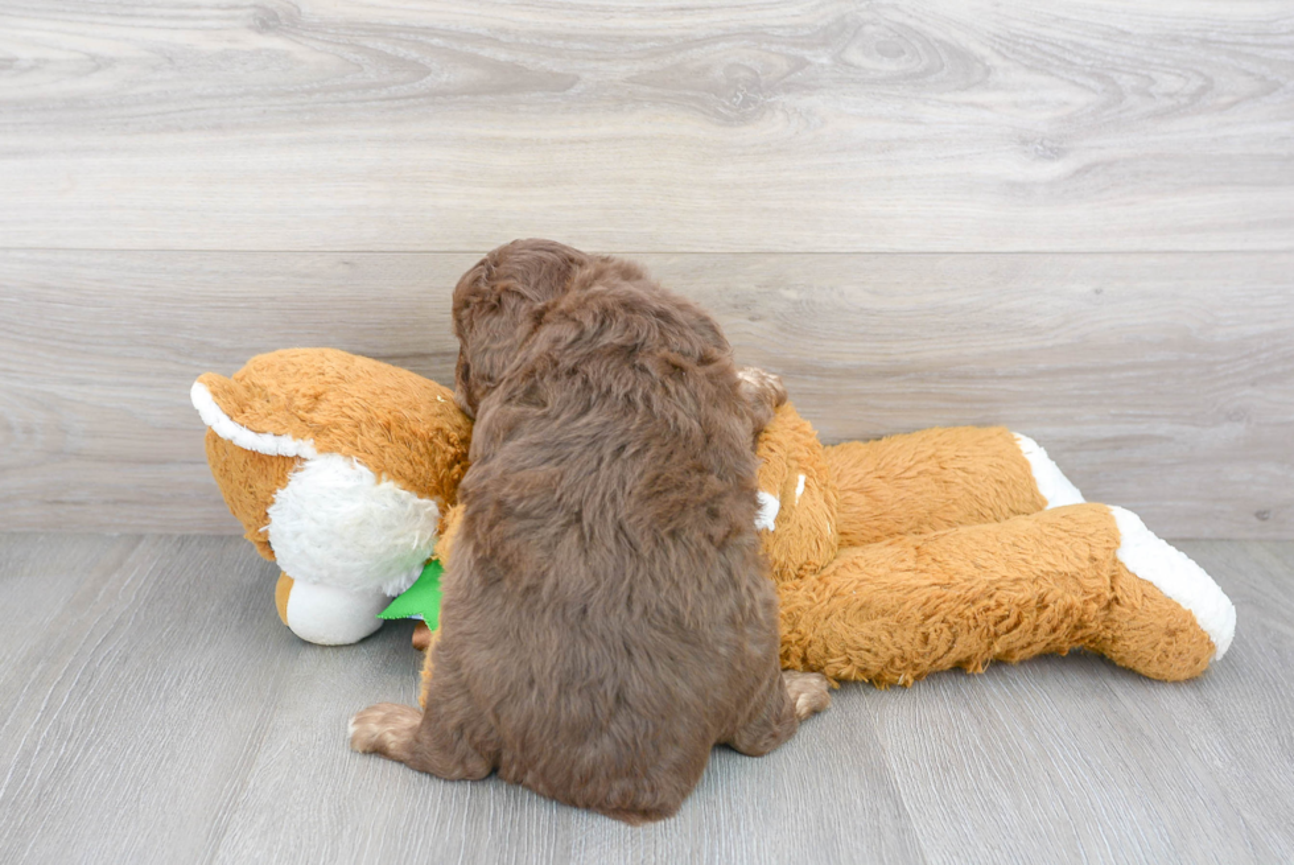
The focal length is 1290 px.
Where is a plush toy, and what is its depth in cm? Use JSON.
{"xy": [819, 524], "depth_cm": 74.2}
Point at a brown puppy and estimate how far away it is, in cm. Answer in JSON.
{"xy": [597, 546], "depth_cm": 61.5}
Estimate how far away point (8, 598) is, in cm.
81.9
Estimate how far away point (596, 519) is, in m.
0.614
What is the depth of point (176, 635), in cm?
78.2
